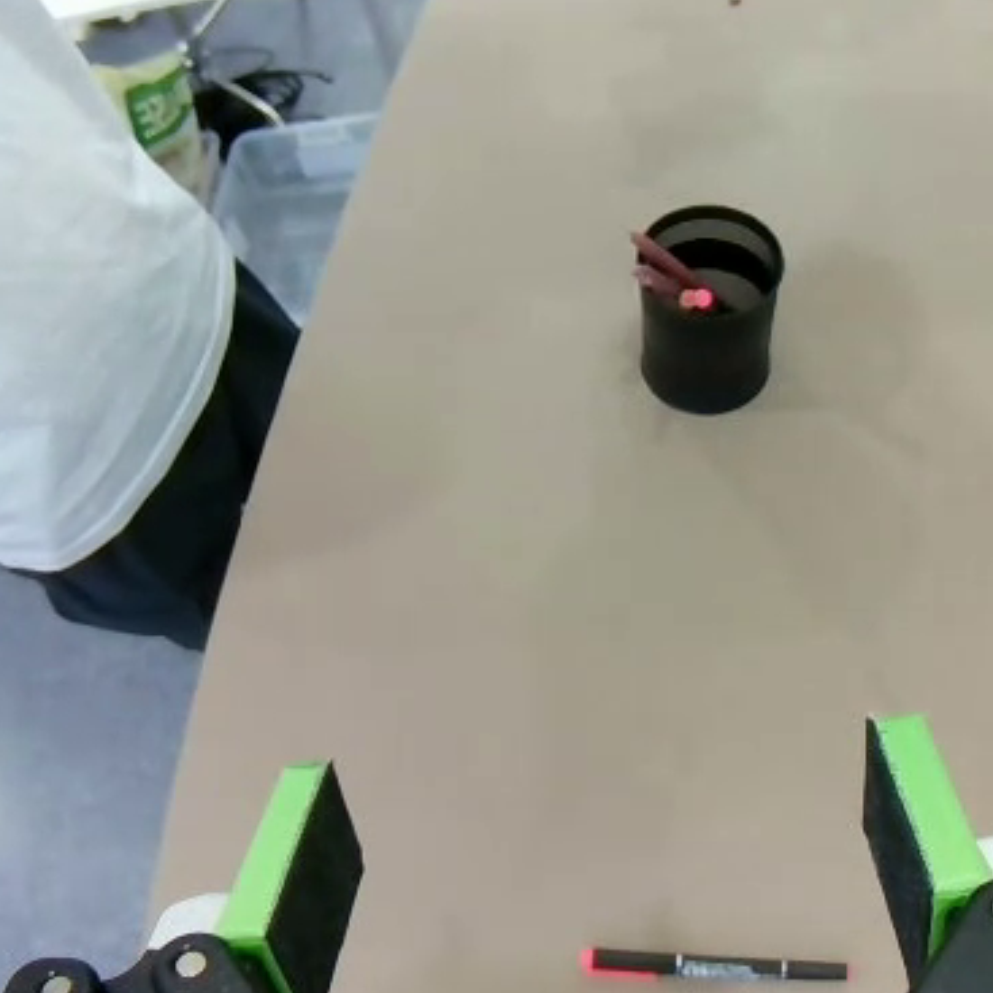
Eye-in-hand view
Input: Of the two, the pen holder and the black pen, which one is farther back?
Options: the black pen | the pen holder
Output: the pen holder
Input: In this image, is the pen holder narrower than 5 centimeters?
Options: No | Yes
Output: No
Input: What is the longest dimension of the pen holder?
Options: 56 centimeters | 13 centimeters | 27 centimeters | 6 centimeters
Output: 13 centimeters
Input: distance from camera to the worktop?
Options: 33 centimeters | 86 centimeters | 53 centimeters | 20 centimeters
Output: 53 centimeters
